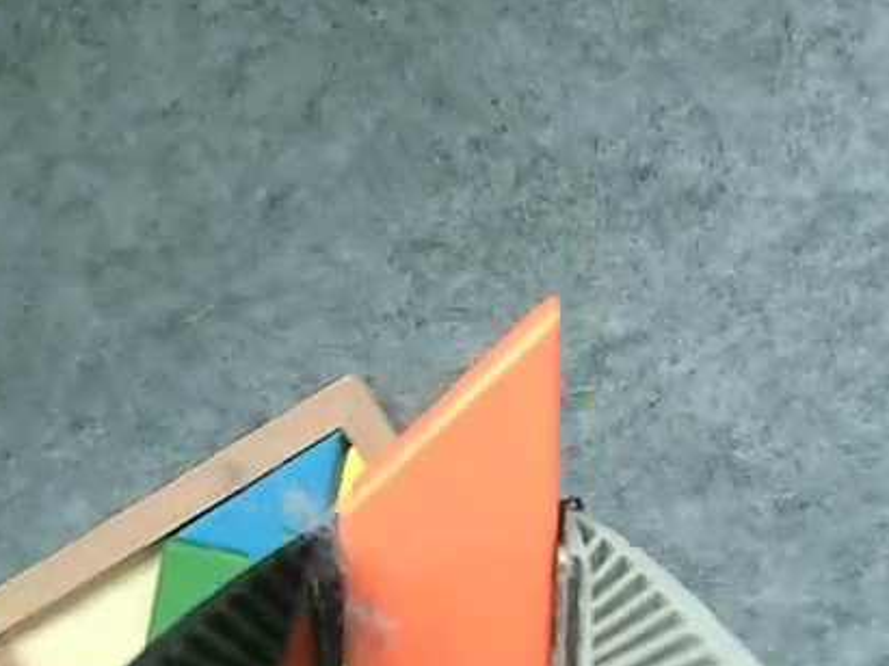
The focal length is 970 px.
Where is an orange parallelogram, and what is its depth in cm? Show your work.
Location: (448, 522)
Opposite edges: (347, 573), (552, 573)
Size in pixels = 552 − 347 = 205 px
Actual size ≈ 2.6 cm
Distance = focal length × actual size / size in pixels = 970 × 2.6 / 205 = 12.3 cm
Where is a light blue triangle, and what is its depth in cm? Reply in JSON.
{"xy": [241, 533], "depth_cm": 23.0}
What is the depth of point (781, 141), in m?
0.232
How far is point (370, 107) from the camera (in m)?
0.235
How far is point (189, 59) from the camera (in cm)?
23.6
